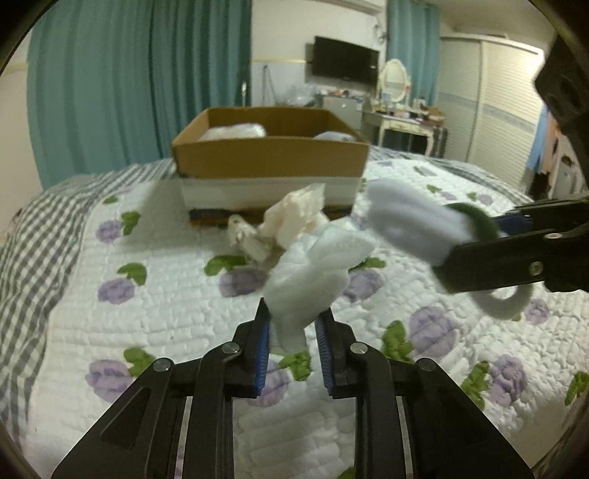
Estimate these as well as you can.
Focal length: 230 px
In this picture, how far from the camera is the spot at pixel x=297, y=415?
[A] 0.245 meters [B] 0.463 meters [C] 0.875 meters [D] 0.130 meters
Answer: [D]
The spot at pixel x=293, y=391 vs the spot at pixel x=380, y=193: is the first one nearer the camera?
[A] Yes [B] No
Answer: [B]
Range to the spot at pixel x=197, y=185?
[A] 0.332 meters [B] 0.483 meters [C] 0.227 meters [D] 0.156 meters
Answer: [C]
